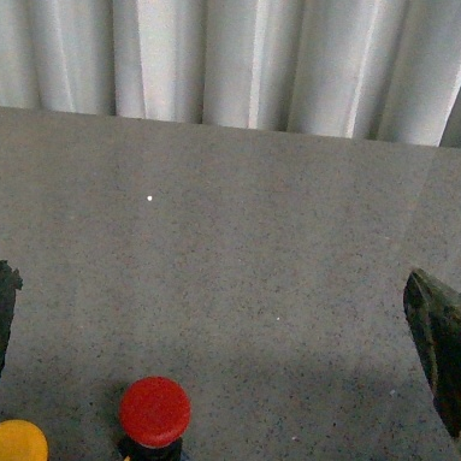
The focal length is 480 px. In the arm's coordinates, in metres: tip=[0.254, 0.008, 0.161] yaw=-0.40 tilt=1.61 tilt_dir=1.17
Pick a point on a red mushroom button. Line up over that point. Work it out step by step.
Red mushroom button: pixel (153, 413)
Where the gripper would land: below the picture
Offset right in the picture ≈ -0.008 m
Offset up in the picture ≈ 0.083 m
Picture right, in the arm's axes = (cos(yaw), sin(yaw)) = (cos(-0.40), sin(-0.40)) = (0.921, -0.389)
Picture up, in the arm's axes = (-sin(yaw), cos(yaw)) = (0.389, 0.921)
Move = offset right · picture right + offset up · picture up = -0.008 · (0.921, -0.389) + 0.083 · (0.389, 0.921) = (0.025, 0.080) m
Goal = tip + move = (0.254, 0.008) + (0.025, 0.080) = (0.279, 0.088) m
Length of the move = √(0.025² + 0.080²) = 0.084 m
Lined up already (within 0.02 m)? 0.084 ≥ 0.02, so no
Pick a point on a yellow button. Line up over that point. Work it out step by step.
Yellow button: pixel (9, 443)
Where the gripper would land: below the picture
Offset right in the picture ≈ -0.080 m
Offset up in the picture ≈ 0.068 m
Picture right, in the arm's axes = (cos(yaw), sin(yaw)) = (cos(-0.40), sin(-0.40)) = (0.921, -0.389)
Picture up, in the arm's axes = (-sin(yaw), cos(yaw)) = (0.389, 0.921)
Move = offset right · picture right + offset up · picture up = -0.080 · (0.921, -0.389) + 0.068 · (0.389, 0.921) = (-0.047, 0.094) m
Goal = tip + move = (0.254, 0.008) + (-0.047, 0.094) = (0.207, 0.102) m
Length of the move = √((-0.047)² + 0.094²) = 0.105 m
Lined up already (within 0.02 m)? 0.105 ≥ 0.02, so no
